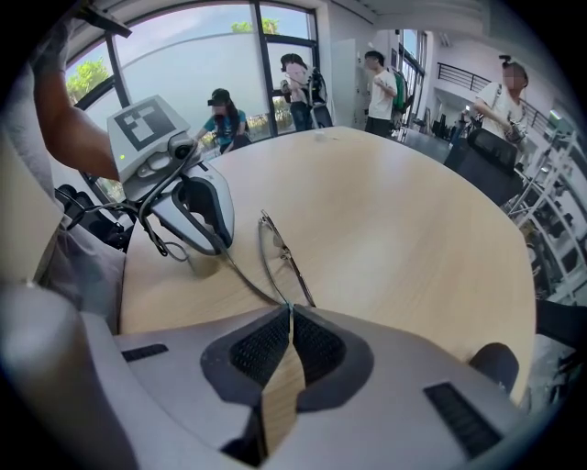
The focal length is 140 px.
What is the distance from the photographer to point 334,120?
1744 millimetres

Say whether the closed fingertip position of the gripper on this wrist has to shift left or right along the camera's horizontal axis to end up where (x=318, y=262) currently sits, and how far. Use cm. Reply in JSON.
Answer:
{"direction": "right", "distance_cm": 3.7}

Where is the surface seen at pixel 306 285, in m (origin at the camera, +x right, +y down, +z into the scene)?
(0.015, 0.051, 0.146)

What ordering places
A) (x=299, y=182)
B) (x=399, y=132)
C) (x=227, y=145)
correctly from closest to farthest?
(x=299, y=182) < (x=227, y=145) < (x=399, y=132)

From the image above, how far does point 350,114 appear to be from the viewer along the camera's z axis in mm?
1517

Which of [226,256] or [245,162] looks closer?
[226,256]

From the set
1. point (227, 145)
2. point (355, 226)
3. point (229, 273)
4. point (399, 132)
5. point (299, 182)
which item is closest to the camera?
point (229, 273)

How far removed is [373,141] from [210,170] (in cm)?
58.7

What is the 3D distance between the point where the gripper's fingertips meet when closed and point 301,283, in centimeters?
4.4

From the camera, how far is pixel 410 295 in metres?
0.123

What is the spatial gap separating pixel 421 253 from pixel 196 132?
7.172 ft

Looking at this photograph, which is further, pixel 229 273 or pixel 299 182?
pixel 299 182

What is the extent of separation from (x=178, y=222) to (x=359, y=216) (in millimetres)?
236

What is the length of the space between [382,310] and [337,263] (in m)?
0.071

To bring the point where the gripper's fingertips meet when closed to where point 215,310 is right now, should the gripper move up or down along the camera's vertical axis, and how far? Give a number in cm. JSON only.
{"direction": "down", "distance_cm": 2.8}

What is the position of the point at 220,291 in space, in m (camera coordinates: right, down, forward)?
(-0.085, 0.063, 0.146)

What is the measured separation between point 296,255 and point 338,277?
5.6 centimetres

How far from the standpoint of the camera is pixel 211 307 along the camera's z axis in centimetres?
13.5

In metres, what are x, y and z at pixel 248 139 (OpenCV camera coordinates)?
(-0.460, -1.004, 1.221)

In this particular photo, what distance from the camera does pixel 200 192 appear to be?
0.156 metres

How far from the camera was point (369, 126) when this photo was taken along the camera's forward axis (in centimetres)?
175.9

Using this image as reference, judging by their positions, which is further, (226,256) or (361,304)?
(226,256)

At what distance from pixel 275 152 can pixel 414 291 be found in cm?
46.0

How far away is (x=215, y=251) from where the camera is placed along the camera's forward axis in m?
0.141

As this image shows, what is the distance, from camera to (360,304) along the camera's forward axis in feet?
0.417

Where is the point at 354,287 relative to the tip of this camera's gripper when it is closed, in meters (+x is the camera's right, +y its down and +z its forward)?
(0.074, 0.001, 0.032)

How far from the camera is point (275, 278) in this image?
15.3cm
